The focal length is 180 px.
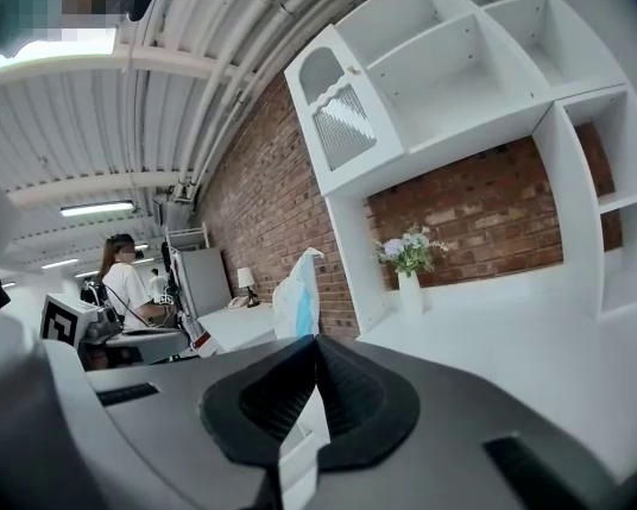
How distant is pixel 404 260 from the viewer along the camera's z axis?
0.56 m

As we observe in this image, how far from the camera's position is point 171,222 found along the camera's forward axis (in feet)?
10.88

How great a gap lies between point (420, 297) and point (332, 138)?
0.64 metres

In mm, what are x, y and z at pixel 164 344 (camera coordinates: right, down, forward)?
(-182, 109, 163)

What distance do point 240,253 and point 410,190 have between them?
70.06 inches

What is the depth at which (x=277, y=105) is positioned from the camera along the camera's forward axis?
110.5cm

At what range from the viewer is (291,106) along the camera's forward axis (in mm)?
1019

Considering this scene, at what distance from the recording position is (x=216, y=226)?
2332 millimetres

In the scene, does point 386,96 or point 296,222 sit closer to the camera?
point 386,96

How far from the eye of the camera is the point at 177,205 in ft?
8.97

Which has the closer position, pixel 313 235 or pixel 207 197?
pixel 313 235

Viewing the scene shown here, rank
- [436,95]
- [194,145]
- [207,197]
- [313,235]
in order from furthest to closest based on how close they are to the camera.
[207,197], [194,145], [313,235], [436,95]

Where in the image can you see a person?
(125, 283)

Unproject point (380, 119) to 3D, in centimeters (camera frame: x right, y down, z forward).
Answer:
(17.2, -36.8, 40.1)

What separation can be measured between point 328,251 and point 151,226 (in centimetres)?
485.9

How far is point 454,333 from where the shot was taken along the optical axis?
0.42 metres

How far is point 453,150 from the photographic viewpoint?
1.314 feet

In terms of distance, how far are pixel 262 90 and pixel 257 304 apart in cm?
198.5
